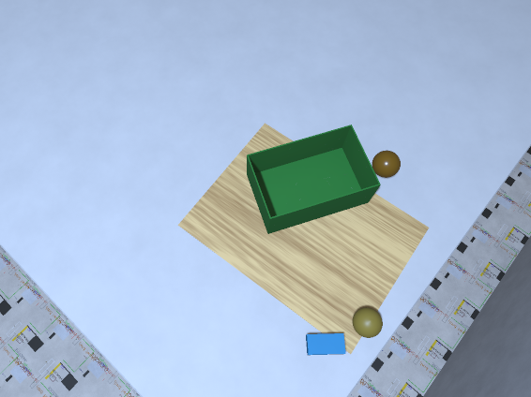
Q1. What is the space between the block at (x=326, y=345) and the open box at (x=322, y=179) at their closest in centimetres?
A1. roughly 15.4 cm

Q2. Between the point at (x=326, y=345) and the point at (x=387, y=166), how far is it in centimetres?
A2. roughly 28.0 cm

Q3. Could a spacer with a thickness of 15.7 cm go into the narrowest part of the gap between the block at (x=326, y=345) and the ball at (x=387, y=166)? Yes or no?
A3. yes

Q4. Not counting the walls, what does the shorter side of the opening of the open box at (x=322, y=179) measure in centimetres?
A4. roughly 10.0 cm

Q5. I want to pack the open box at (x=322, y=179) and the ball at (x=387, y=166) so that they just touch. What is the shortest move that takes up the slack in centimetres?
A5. roughly 2.3 cm

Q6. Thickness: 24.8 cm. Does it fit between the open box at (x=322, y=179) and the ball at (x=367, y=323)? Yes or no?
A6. no

